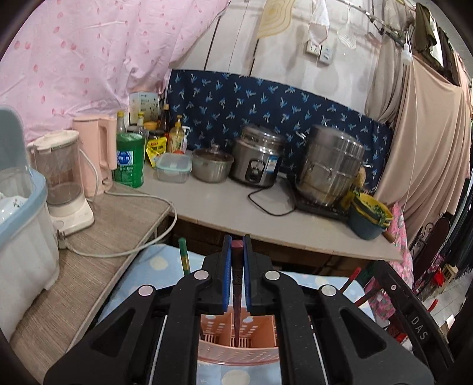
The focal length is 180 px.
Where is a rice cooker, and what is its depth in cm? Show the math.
Location: (258, 151)
Endpoints: (232, 150), (281, 161)
Size in pixels = √((281 − 232)² + (161 − 150)²) = 50 px
Actual size ≈ 22.6 cm
Distance from the camera = focal length × actual size ÷ size in pixels = 180 × 22.6 ÷ 50 = 81.4 cm
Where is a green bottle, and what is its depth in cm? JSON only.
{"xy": [130, 143], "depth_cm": 50.7}
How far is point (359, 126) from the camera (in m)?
0.876
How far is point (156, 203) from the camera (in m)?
0.515
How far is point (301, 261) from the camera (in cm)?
71.4
